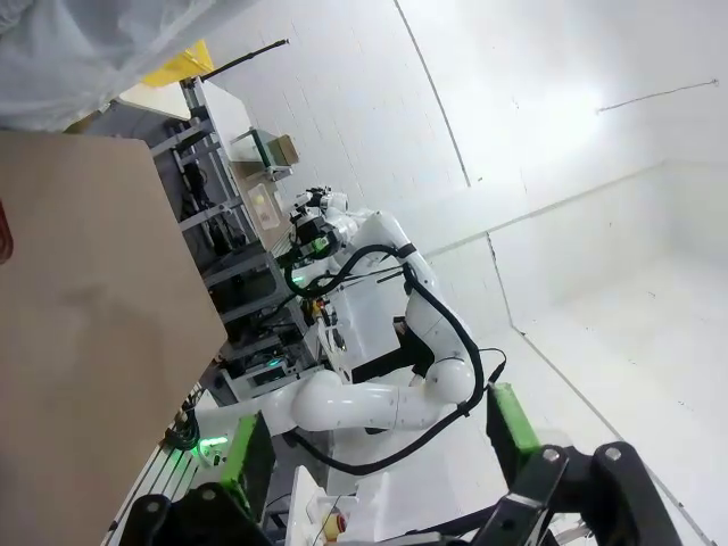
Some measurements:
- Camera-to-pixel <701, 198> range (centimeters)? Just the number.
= 397
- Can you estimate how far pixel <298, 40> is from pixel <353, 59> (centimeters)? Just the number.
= 66
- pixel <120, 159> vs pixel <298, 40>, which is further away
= pixel <298, 40>
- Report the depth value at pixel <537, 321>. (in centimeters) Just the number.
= 483
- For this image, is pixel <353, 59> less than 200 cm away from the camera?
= no
